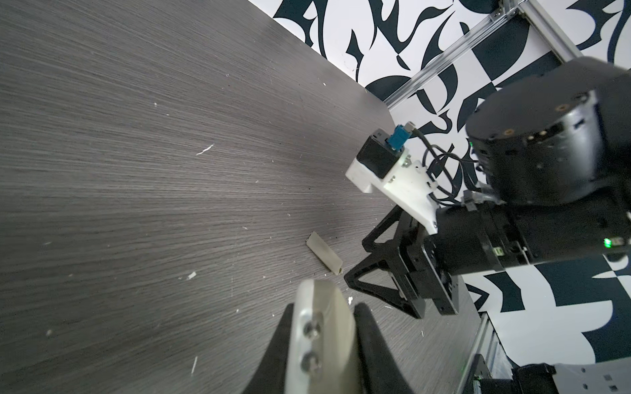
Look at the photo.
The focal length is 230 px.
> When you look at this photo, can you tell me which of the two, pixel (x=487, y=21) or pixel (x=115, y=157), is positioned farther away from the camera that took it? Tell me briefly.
Pixel (x=487, y=21) is more distant.
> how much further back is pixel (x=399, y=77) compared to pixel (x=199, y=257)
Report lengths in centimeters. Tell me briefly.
57.5 centimetres.
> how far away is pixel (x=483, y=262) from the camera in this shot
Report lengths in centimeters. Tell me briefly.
It's 17.2 centimetres away.
